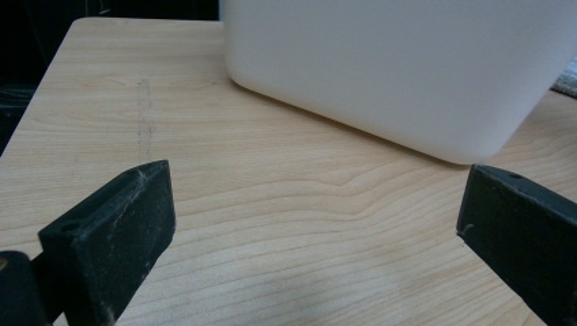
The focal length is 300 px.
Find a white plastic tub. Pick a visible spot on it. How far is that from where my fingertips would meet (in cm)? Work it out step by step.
Where the fingertips would meet: pixel (313, 183), depth ≈ 11.4 cm
White plastic tub: pixel (432, 71), depth ≈ 19.1 cm
Forward = object depth - fingertip depth = 19.1 - 11.4 = 7.7 cm
Right of the fingertips ≈ 8.4 cm
Down from the fingertips ≈ -6.8 cm
Total distance = √(forward² + right² + down²) = √(7.7² + 8.4² + (-6.8)²) = 13.3 cm
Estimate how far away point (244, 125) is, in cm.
23.8
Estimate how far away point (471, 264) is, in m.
0.162
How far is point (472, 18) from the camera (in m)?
0.165
